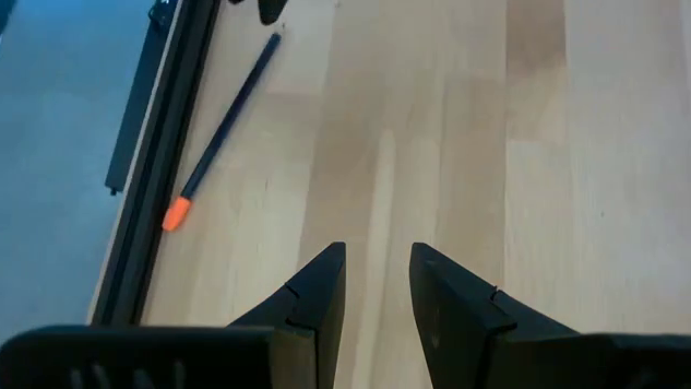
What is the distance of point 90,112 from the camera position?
1271 mm

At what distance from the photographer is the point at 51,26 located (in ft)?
4.534

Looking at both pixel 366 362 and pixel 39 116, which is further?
pixel 39 116

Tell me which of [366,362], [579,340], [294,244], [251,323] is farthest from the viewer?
[294,244]

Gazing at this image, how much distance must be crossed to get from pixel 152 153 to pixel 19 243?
1.304 metres

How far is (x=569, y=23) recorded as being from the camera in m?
0.290

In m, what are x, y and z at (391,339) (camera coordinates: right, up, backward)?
(0.030, -0.095, -0.230)

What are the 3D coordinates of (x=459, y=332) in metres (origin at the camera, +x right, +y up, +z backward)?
(0.022, -0.027, -0.068)

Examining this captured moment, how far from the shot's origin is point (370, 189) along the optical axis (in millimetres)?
258

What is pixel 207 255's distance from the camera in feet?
0.813

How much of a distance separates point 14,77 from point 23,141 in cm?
27.9

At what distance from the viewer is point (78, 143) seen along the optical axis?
1.237m

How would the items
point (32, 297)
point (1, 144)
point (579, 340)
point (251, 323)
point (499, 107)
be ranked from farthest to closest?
point (1, 144) > point (32, 297) > point (499, 107) > point (251, 323) > point (579, 340)

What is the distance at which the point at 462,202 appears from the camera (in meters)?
0.253

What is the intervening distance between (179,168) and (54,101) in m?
1.428

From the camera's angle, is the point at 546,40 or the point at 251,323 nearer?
the point at 251,323

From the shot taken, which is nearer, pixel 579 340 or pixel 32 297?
pixel 579 340

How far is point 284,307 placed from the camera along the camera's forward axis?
0.211 ft

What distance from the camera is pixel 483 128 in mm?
268

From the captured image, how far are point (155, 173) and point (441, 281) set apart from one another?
0.764ft

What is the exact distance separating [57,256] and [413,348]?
1.330 metres

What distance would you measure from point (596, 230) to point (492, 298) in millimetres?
232

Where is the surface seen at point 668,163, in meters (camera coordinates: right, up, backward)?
(0.237, 0.023, -0.256)
